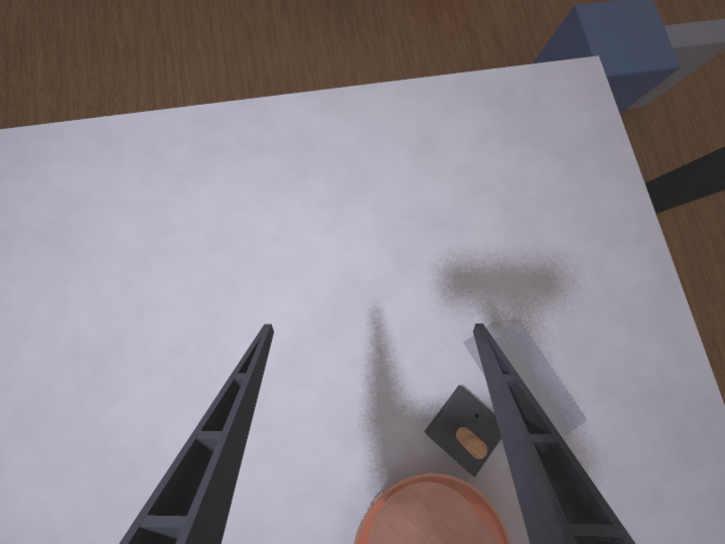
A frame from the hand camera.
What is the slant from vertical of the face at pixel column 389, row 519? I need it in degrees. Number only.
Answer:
90
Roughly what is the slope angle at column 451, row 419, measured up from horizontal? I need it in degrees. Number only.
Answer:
0
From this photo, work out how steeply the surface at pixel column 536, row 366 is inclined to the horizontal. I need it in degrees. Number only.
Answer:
0
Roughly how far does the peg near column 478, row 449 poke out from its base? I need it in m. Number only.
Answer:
0.04
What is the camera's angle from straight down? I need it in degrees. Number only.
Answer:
10
